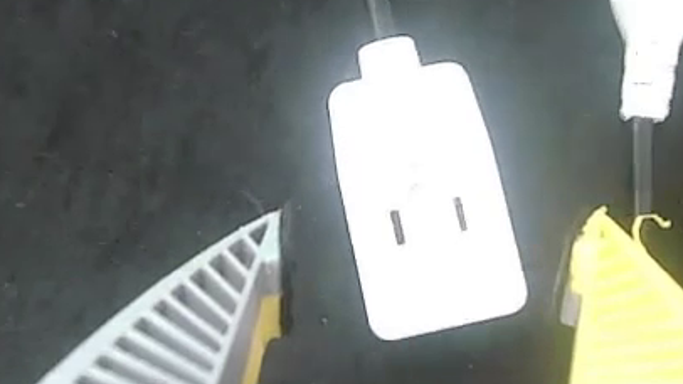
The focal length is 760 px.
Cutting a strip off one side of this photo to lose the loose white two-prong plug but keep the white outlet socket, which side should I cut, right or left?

right

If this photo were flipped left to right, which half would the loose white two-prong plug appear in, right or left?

left

